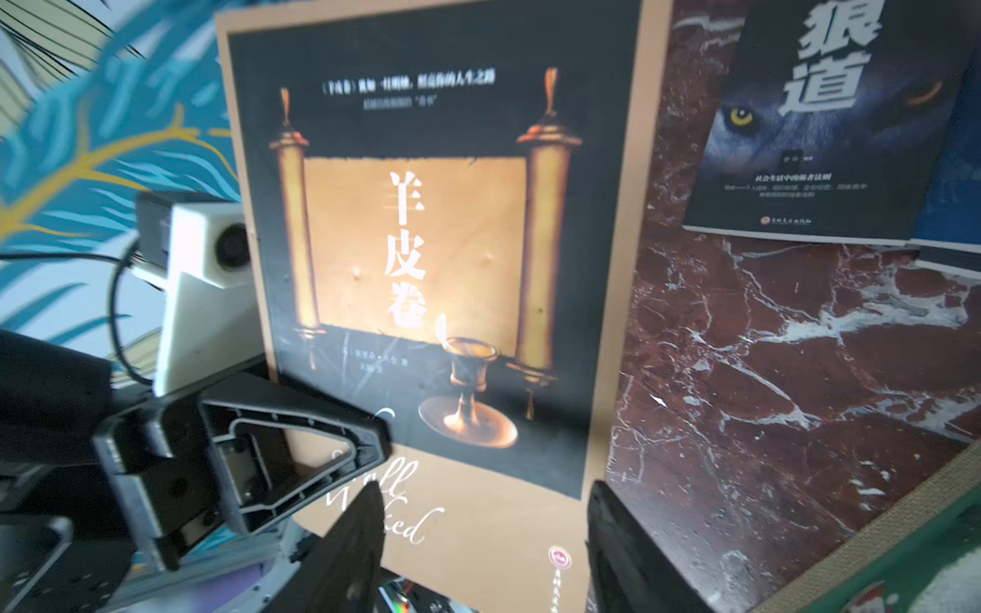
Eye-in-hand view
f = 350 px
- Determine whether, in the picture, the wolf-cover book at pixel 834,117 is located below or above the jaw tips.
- Above
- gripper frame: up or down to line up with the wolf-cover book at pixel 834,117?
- Up
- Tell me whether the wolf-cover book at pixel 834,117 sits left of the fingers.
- No
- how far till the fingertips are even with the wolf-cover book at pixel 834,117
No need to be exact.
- 25 cm
